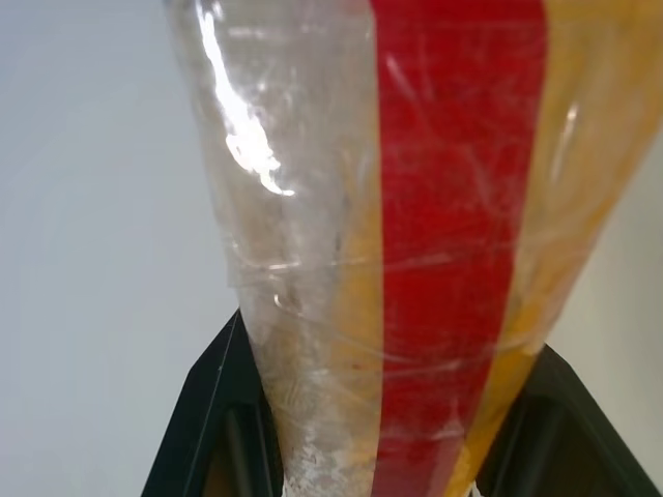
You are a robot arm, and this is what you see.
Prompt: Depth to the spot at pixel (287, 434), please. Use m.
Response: 0.07 m

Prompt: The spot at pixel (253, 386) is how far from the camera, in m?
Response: 0.06 m

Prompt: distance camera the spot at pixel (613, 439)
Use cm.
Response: 6 cm

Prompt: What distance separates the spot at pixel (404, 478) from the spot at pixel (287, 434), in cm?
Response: 2 cm

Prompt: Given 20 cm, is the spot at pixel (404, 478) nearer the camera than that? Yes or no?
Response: Yes

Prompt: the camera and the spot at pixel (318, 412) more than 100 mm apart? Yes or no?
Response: No

